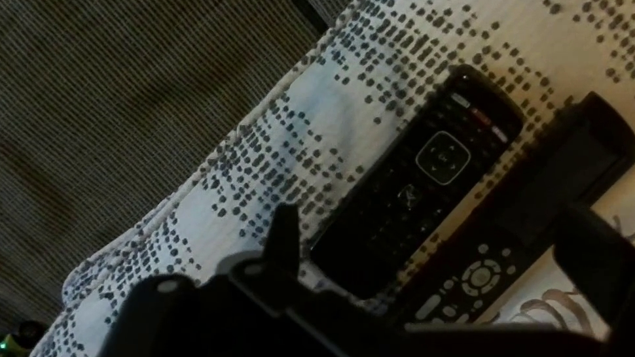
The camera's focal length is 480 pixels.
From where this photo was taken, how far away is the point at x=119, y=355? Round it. 9 cm
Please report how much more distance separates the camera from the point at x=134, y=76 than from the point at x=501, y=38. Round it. 17 cm
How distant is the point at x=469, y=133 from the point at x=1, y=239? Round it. 47 cm
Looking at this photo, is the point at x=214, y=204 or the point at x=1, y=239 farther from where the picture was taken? the point at x=1, y=239
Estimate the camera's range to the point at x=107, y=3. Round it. 43 cm
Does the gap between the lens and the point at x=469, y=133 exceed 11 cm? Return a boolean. true
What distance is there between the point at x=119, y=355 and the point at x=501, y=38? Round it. 27 cm
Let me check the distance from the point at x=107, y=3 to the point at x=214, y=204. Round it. 23 cm
